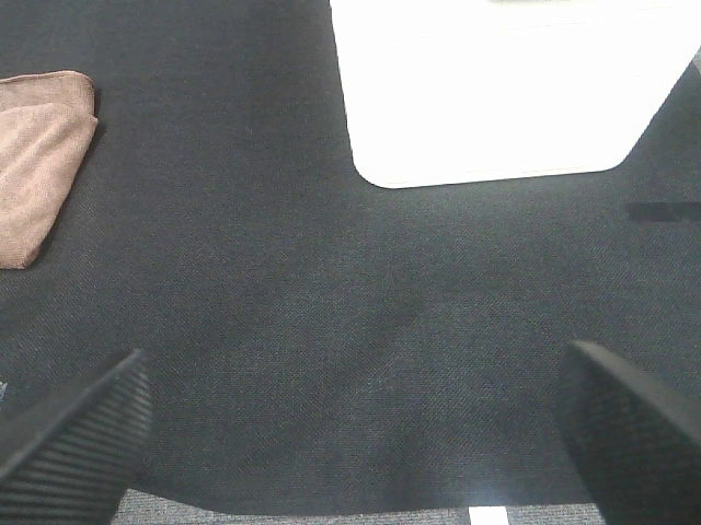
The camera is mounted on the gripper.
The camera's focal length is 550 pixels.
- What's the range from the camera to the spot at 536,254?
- Estimated at 0.395 m.
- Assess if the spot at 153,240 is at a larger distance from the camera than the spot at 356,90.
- yes
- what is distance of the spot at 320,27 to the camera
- 0.539 m.
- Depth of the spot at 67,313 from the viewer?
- I'd say 0.378 m.
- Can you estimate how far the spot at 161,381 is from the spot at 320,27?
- They're about 0.365 m apart.
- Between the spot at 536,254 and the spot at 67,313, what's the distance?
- 0.330 m or so.
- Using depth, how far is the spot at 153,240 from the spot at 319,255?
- About 0.124 m.
